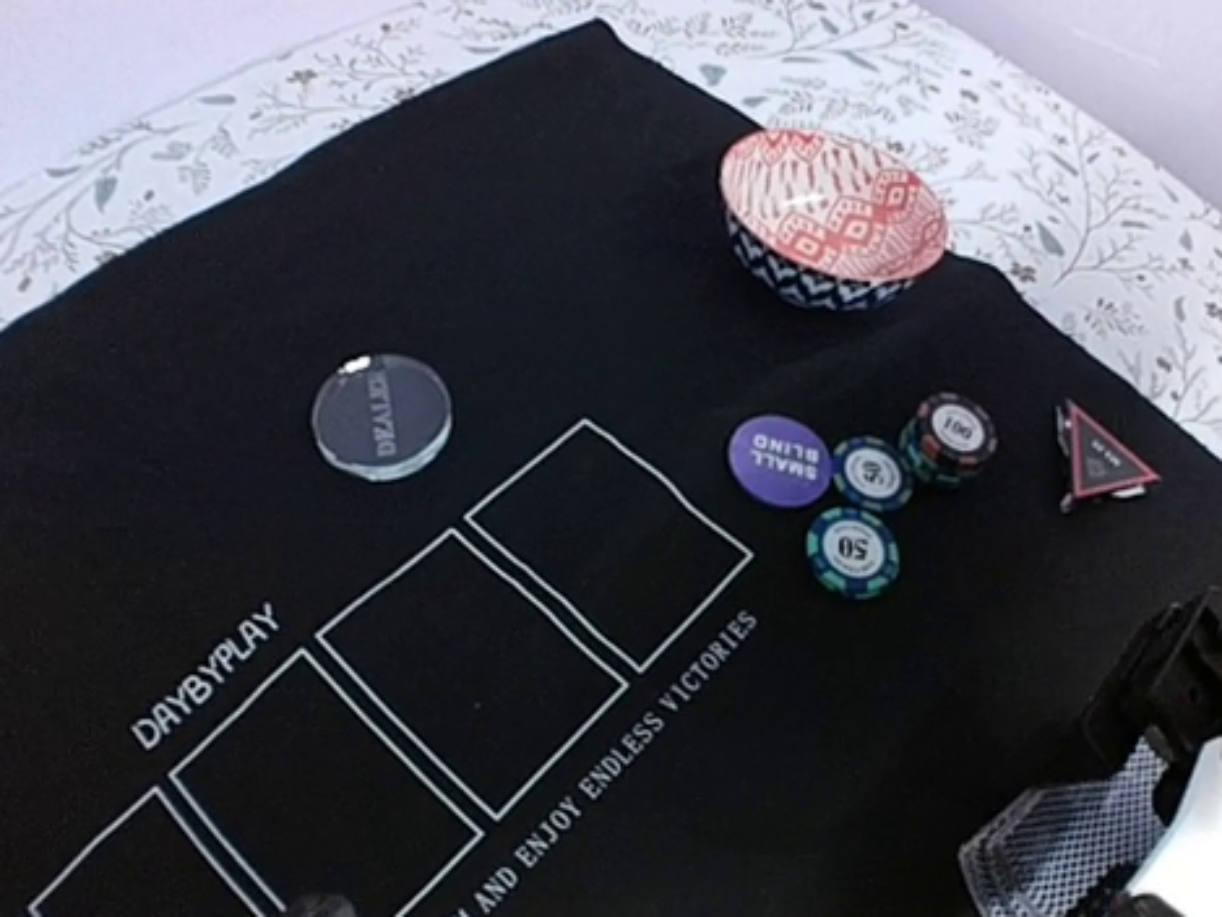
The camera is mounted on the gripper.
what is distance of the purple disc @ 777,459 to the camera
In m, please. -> Approx. 0.387 m.
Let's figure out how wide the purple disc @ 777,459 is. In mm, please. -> Approx. 47 mm.
